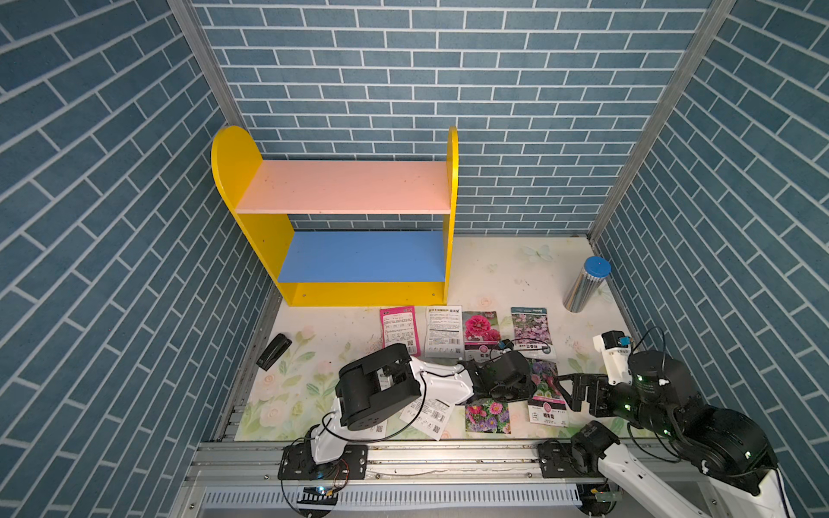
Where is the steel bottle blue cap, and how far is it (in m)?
(588, 279), 0.901 m
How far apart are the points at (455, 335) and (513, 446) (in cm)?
32.5
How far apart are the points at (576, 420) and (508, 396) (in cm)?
23.7
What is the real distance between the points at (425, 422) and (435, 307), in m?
0.339
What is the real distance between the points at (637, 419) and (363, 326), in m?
0.722
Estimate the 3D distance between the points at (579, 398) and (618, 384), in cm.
7.0
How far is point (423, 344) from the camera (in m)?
0.945
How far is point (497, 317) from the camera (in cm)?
100.8
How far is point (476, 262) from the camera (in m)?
1.164
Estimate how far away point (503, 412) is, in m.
0.825
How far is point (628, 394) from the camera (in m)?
0.522
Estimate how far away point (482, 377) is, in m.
0.692
